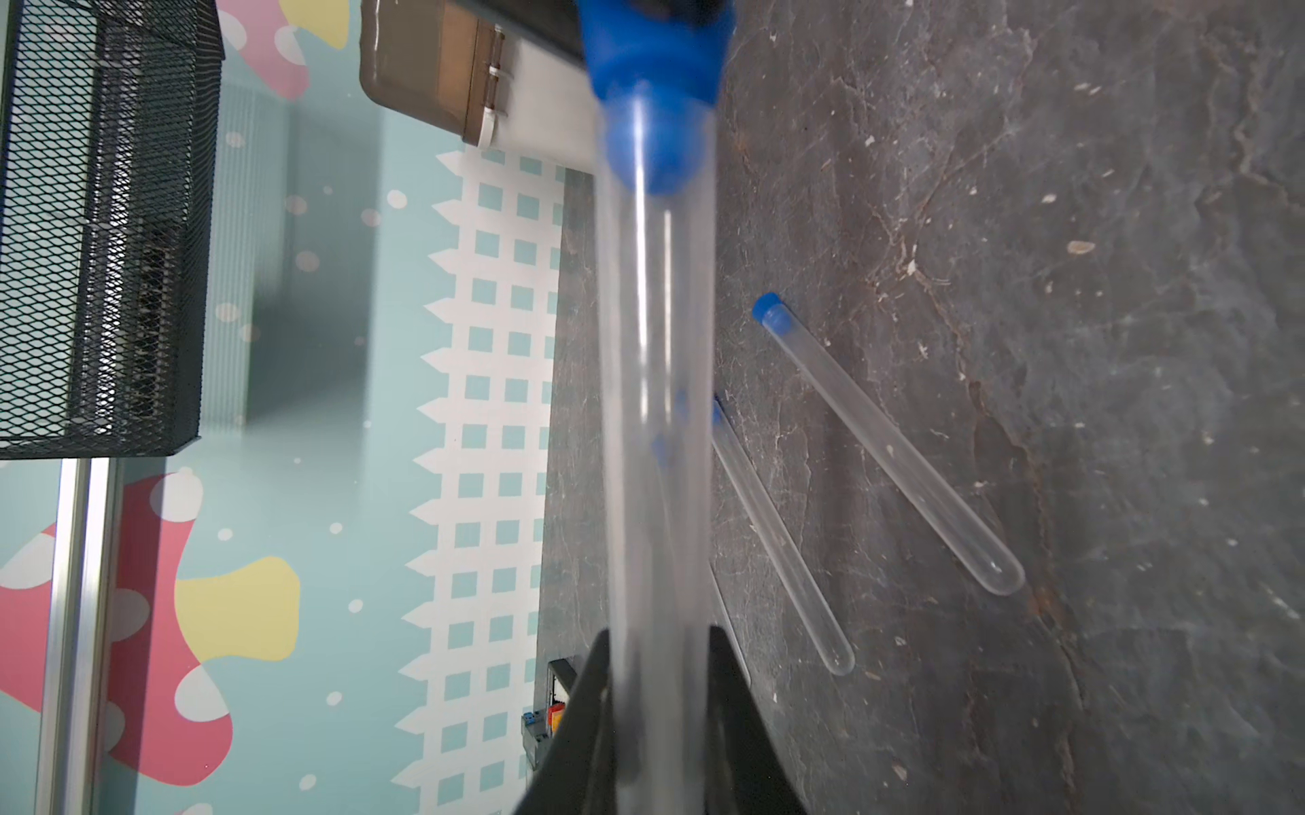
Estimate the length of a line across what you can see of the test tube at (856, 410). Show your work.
Actual size ~ 16.8 cm
Edges: (758, 299), (1016, 591)
Size in pixels = sqrt((1016 - 758)**2 + (591 - 299)**2) = 390 px
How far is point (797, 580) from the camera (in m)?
0.230
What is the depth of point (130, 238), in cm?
32.9
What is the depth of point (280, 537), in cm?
50.5
